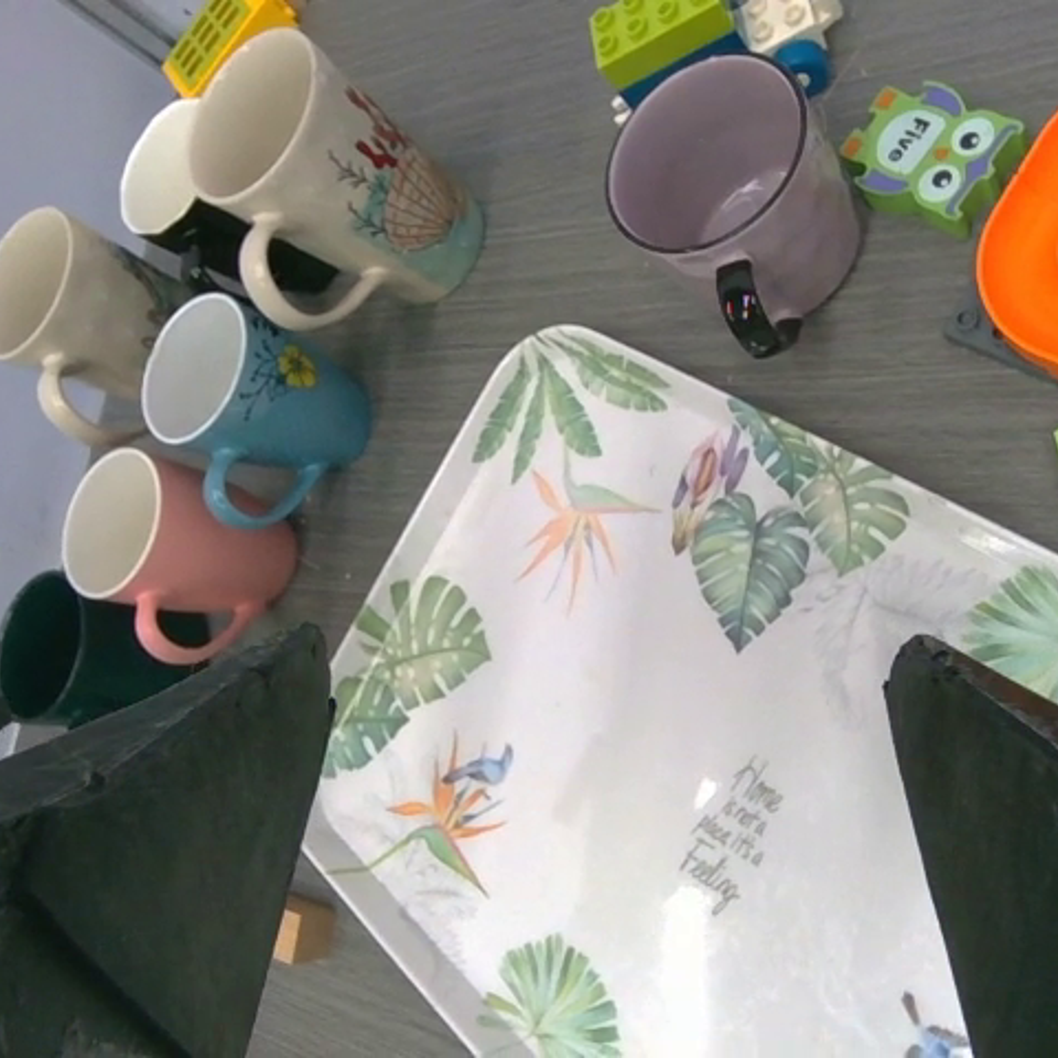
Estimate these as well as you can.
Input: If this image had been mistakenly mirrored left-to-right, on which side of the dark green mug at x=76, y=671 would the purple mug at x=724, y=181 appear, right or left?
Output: left
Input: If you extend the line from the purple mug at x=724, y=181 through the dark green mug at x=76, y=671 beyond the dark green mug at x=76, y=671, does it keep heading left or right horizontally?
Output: left
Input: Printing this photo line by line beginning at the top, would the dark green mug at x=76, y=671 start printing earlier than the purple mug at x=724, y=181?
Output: no
